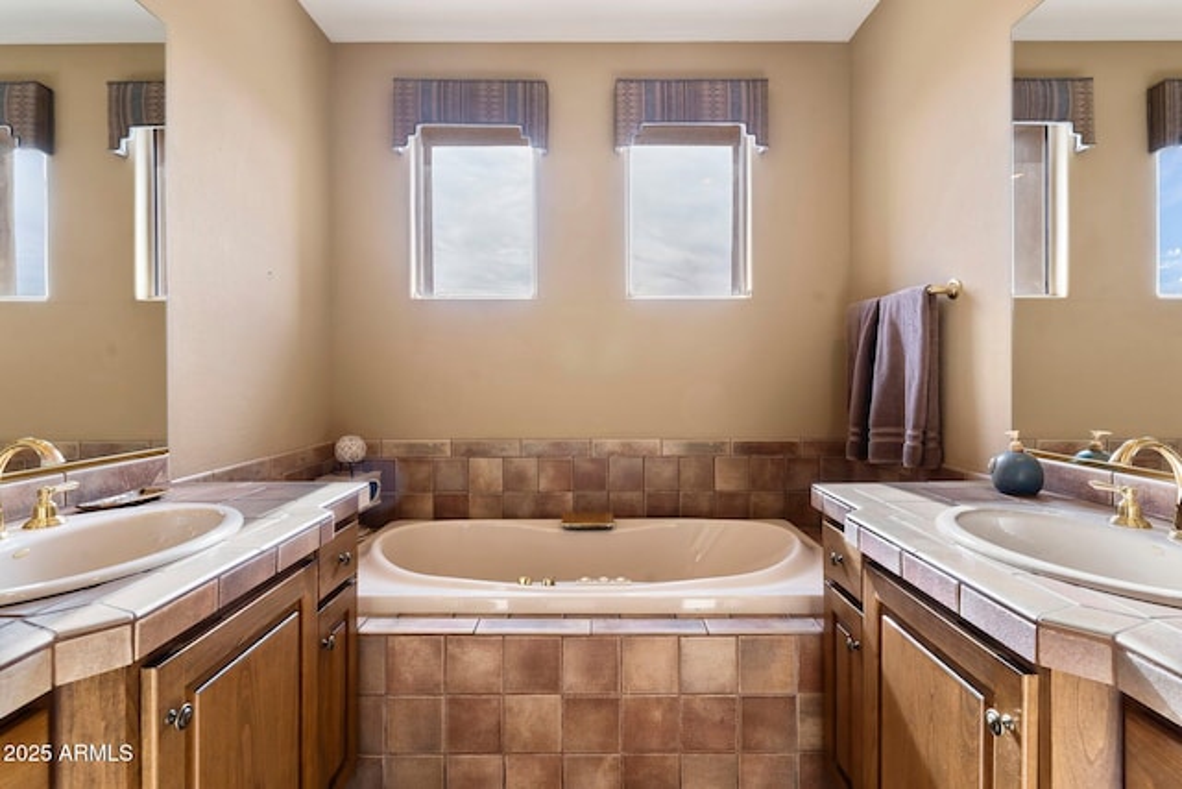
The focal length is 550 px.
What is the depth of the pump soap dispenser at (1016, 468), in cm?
137.0
